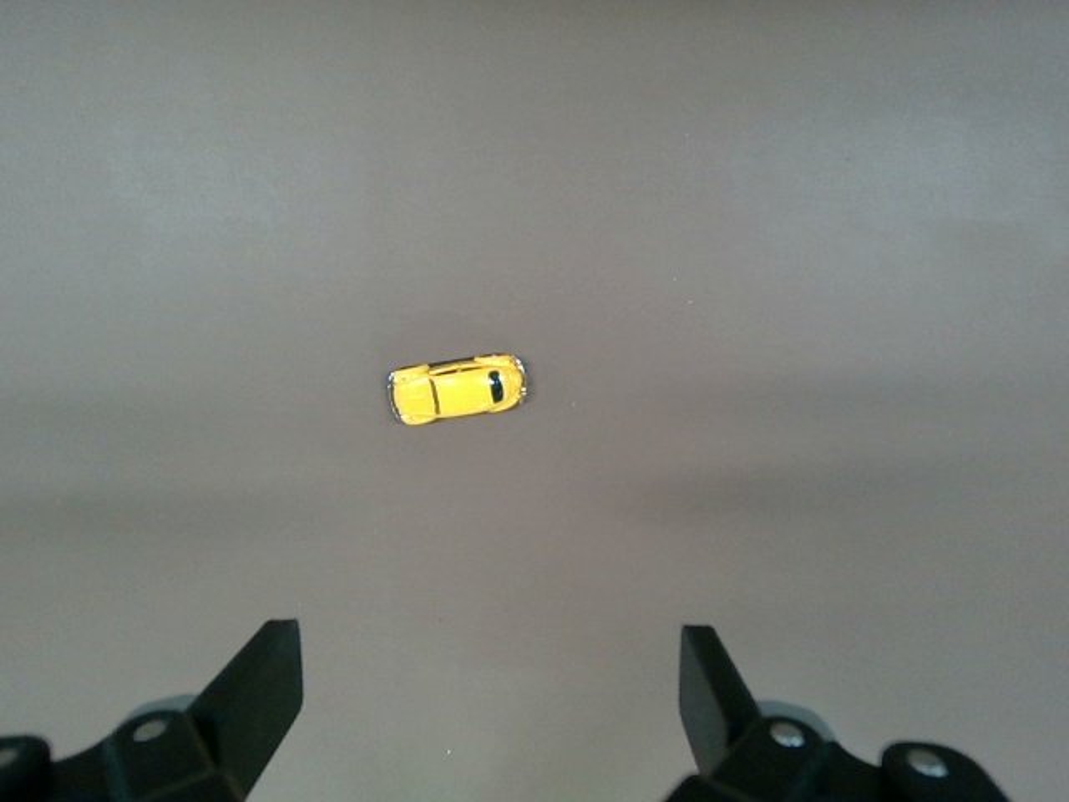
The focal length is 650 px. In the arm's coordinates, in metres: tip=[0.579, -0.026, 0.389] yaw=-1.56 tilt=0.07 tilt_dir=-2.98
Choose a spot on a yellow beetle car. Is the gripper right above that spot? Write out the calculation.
Yellow beetle car: at (488, 383)
Spot straight below the gripper: (515, 393)
Error right in the image ≈ -0.021 m
Error up in the image ≈ 0.010 m
Image right, in the arm's axes = (cos(yaw), sin(yaw)) = (cos(-1.56), sin(-1.56)) = (0.011, -1.000)
Image up, in the arm's axes = (-sin(yaw), cos(yaw)) = (1.000, 0.011)
Move = error right * image right + error up * image up = -0.021 * (0.011, -1.000) + 0.010 * (1.000, 0.011) = (0.010, 0.021) m
New position = tip + move = (0.579, -0.026) + (0.010, 0.021) = (0.589, -0.005) m
Distance to move = sqrt(0.010^2 + 0.021^2) = 0.023 m
Lined up (within 0.02 m)? 0.023 >= 0.02, so no
